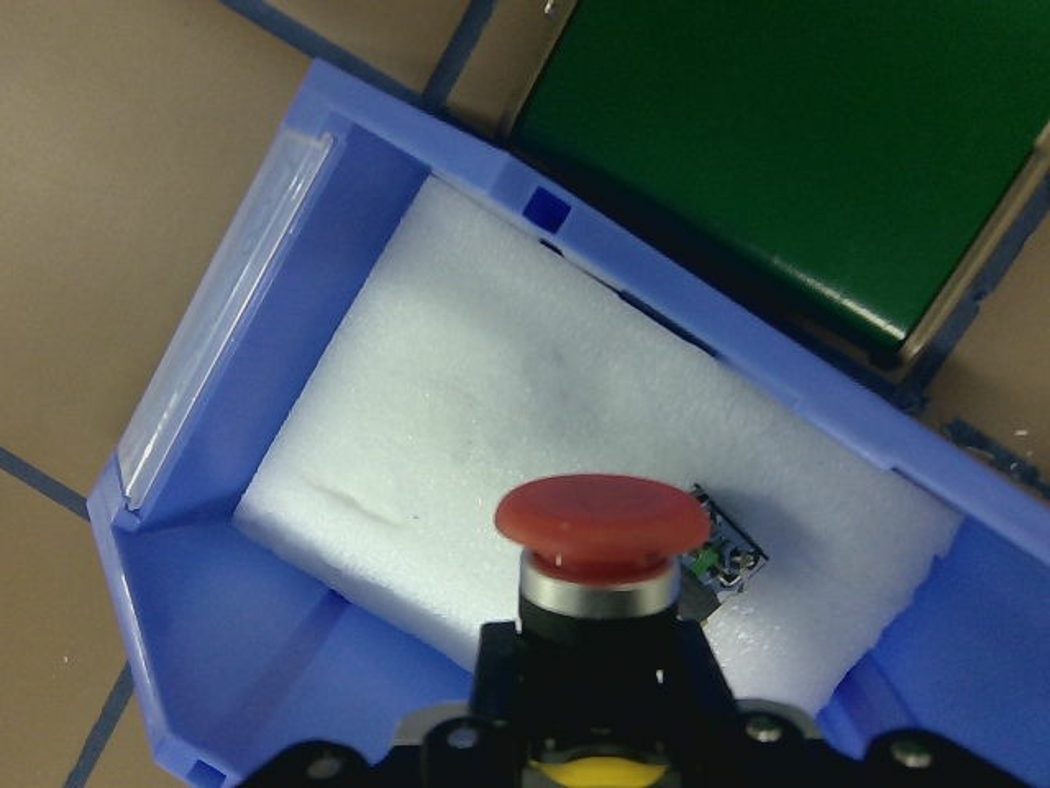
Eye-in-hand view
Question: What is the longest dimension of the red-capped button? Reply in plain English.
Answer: I make the red-capped button about 4.2cm.

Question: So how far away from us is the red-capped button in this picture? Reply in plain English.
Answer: About 14.4cm from the camera.

